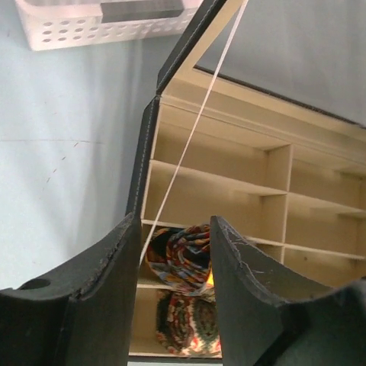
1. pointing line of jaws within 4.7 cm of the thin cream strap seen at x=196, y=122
No.
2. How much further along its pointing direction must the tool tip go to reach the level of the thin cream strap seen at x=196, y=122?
Roughly 19.9 cm.
